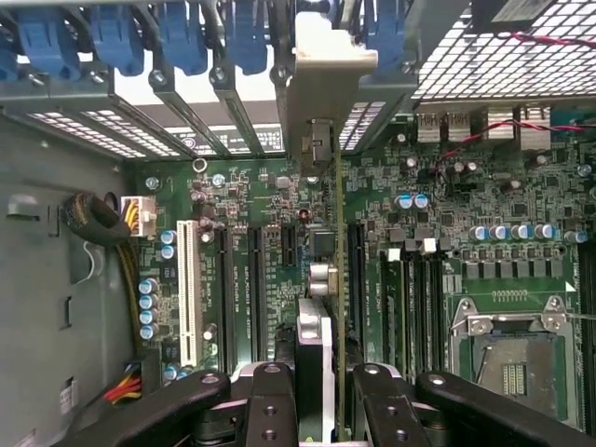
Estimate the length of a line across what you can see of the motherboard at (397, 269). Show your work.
True span ≈ 27.5 cm
Opposite edges: (141, 256), (582, 280)
Apparent span = sqrt((582 - 141)^2 + (280 - 256)^2) = 442 px
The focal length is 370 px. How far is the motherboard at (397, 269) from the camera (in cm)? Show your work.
Distance from the camera = focal length * true span / apparent span = 370 * 27.5 / 442 = 23.0 cm
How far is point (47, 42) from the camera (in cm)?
10.6
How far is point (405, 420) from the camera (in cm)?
7.9
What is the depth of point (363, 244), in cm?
22.3
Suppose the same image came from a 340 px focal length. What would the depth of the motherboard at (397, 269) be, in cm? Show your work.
Distance from the camera = focal length * true span / apparent span = 340 * 27.5 / 442 = 21.2 cm
